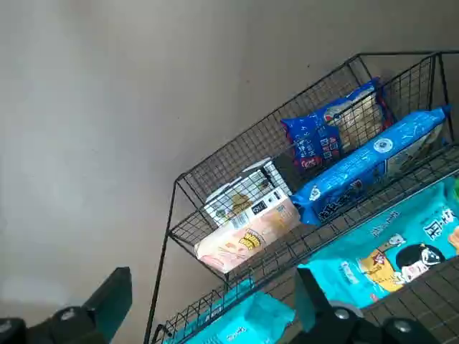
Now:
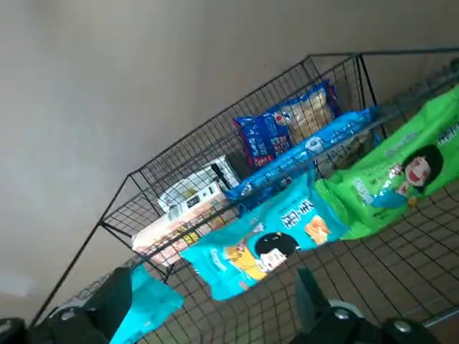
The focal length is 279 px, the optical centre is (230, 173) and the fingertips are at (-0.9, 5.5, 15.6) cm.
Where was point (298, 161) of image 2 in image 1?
[368, 164]
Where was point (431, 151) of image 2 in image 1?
out of view
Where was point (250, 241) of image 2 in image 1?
[390, 253]
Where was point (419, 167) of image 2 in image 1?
out of view
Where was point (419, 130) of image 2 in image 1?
out of view
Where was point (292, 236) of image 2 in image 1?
[436, 248]
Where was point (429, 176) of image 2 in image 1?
out of view
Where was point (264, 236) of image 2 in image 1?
[406, 248]
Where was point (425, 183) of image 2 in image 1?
out of view
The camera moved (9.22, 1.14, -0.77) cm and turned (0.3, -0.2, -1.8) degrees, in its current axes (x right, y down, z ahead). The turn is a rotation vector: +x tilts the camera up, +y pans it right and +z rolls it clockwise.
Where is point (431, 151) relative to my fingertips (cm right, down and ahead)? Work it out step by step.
In image 1: out of view, so can't triangulate
Estimated depth ≈ 17.8 cm
Right of the camera ≈ 13.0 cm
Down from the camera ≈ -1.4 cm
From the fingertips = (right, down, depth) - fingertips = (13.0, -1.4, 17.8) - (-0.9, 5.5, 15.6) = (13.9, -6.9, 2.2) cm
Between the fingers? no
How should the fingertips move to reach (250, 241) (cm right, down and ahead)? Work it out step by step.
In image 1: (390, 253)
Lens distortion: small
With the camera's turn undone = (390, 253) rotated by (-0.3, 0.2, 1.8) degrees = (389, 260)
Disparity in x = 389 - 250 = 139 px
Pixels from centre = 389 - 230 = 159 px
Depth = (focal length * move right - pixels from centre * move ahead) / disparity = (279 * 9.22 - 159 * (-0.77)) / 139 = (2572.38 - (-122.43)) / 139 = 2694.81 / 139 = 19.4 cm
Right of the camera = (x - centre x) * depth / focal length = (250 - 230) * 19.4 / 279 = 1.4 cm
Down from the camera = (y - centre y) * depth / focal length = (241 - 173) * 19.4 / 279 = 4.7 cm
From the fingertips = (right, down, depth) - fingertips = (1.4, 4.7, 19.4) - (-0.9, 5.5, 15.6) = (2.3, -0.8, 3.8) cm
Between the fingers? no
